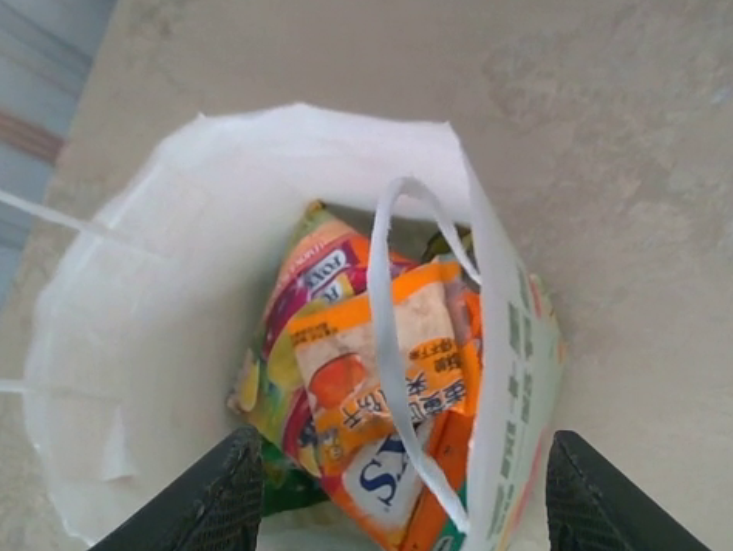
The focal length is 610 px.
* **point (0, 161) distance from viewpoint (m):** 0.686
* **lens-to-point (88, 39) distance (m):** 0.739
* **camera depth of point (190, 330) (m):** 0.336
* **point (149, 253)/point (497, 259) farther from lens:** point (149, 253)
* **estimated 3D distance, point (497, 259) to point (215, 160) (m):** 0.141
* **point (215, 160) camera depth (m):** 0.284
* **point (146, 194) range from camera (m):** 0.273
